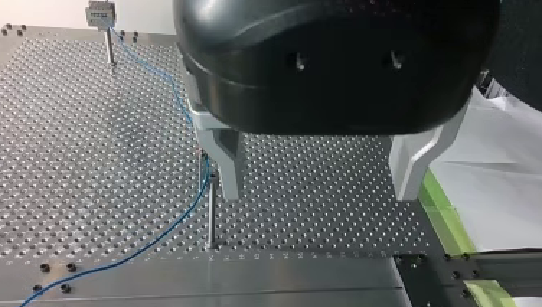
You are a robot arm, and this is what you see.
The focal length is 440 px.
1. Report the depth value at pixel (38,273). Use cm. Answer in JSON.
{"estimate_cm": 53.0}
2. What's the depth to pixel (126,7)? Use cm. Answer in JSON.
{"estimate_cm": 123.3}
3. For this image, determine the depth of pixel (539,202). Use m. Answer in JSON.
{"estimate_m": 0.730}
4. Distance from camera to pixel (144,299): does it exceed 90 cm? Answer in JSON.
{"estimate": false}
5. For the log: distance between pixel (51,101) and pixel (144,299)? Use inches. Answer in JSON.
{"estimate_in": 18.1}
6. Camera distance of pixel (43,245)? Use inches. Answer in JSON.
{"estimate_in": 22.1}
